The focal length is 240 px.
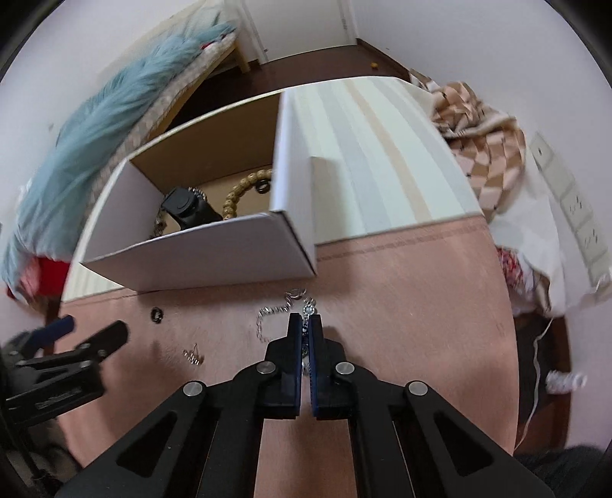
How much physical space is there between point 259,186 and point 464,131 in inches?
23.46

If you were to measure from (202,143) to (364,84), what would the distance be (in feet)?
0.769

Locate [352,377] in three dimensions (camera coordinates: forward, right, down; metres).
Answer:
(0.073, 0.017, 0.040)

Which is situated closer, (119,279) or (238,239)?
(238,239)

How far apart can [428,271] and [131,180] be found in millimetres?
273

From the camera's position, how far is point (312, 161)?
0.199 m

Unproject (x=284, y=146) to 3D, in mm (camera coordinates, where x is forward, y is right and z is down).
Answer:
(106, -10, -56)

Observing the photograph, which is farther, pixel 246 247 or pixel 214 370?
pixel 214 370

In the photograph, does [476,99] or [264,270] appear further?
[476,99]

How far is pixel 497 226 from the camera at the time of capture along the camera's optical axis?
1.336ft

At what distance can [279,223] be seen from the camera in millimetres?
96

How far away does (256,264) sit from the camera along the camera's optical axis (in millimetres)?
132

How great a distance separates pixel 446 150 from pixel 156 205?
0.301 meters

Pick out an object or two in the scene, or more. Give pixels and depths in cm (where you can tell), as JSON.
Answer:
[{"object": "dark ring", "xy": [156, 313]}, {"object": "white cardboard box", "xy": [199, 257], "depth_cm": 12.2}, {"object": "silver chain bracelet", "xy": [283, 308]}, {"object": "black smartwatch", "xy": [187, 208], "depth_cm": 13.0}, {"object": "checkered cloth", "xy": [482, 145], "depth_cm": 42.9}, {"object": "wooden bead bracelet", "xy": [235, 190]}]

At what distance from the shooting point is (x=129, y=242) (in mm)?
182

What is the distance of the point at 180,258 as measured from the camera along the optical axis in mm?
122

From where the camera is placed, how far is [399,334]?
0.407ft

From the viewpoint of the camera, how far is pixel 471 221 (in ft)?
0.458
